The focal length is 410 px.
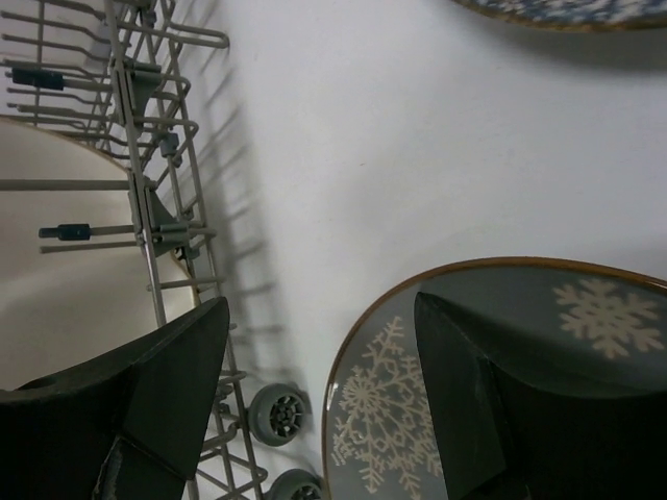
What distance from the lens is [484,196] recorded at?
5.90 inches

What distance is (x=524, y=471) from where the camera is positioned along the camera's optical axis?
0.07 meters

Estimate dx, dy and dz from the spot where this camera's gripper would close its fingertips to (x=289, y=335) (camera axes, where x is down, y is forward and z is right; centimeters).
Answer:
(3.4, 11.5, -2.5)

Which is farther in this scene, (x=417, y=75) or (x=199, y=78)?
(x=199, y=78)

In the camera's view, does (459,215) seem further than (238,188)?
No

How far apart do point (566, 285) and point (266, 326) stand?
0.21 meters

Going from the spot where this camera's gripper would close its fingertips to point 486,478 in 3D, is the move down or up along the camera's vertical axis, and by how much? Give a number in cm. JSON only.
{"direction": "down", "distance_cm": 2.5}

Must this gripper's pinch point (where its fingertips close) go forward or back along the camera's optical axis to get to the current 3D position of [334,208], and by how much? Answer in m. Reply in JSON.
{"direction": "forward", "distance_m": 0.069}

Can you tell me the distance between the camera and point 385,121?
0.606 feet

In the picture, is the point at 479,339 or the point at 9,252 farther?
the point at 9,252

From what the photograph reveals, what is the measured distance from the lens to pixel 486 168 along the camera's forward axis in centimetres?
14.8

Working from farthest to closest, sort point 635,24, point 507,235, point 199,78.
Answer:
point 199,78 > point 507,235 > point 635,24

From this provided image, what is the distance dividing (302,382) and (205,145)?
207 millimetres

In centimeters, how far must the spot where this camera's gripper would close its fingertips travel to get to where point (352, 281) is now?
6.4

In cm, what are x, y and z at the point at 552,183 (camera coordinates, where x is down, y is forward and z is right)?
(-2.2, 13.0, 6.9)

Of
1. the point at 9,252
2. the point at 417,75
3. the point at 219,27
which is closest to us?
the point at 417,75

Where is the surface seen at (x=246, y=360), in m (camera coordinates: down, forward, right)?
(0.083, 0.315, -0.068)

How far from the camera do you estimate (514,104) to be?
0.14 meters

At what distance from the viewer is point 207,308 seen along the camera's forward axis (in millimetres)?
129

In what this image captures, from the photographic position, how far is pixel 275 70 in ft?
0.82

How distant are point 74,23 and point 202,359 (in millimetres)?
627

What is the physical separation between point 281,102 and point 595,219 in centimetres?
18.6

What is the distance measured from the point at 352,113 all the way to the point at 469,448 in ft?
0.52

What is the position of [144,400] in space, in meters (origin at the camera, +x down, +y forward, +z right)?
(0.030, 0.084, -0.039)

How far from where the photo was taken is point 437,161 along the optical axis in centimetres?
16.5

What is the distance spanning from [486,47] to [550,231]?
0.225 ft

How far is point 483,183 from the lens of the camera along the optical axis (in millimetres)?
149
